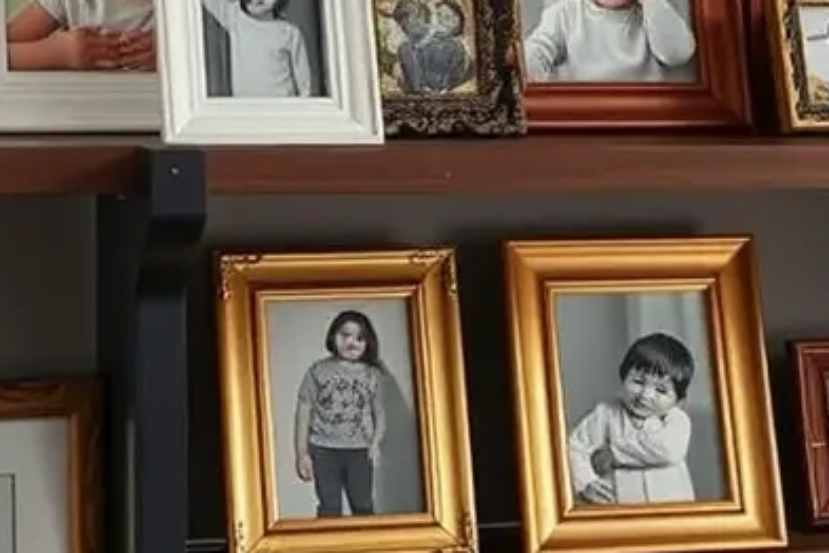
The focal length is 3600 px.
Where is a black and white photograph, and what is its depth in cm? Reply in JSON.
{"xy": [340, 406], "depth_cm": 284.3}
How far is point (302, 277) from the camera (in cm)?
286.0
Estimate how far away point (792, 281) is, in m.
3.035
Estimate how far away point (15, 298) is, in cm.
284.3
